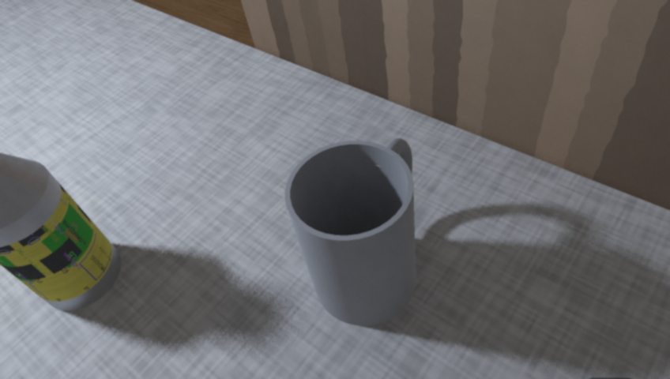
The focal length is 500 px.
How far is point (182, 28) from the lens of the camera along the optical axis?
616 millimetres

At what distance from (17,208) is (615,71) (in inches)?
28.71

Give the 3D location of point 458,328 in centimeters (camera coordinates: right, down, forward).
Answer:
(8.1, 9.1, 32.6)

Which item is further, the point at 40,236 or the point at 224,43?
the point at 224,43

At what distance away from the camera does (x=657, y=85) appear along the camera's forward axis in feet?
2.22

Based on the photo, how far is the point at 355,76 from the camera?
1.07m

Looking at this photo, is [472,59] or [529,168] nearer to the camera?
[529,168]

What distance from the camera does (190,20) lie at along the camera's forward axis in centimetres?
243.3

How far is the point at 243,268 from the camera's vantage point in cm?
37.8

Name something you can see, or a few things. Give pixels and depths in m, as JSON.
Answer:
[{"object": "mug", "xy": [351, 206], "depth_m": 0.348}, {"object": "bottle", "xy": [51, 238], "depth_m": 0.325}]

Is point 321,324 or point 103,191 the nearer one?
point 321,324

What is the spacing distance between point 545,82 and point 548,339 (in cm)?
57.4

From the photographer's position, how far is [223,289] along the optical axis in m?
0.37

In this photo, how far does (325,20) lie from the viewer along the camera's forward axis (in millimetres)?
1015

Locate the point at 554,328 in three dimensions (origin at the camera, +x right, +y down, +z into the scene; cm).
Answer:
(13.9, 8.8, 31.8)

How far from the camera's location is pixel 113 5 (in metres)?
0.68

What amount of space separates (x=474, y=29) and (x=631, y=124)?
0.28 metres

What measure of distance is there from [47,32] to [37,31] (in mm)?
18
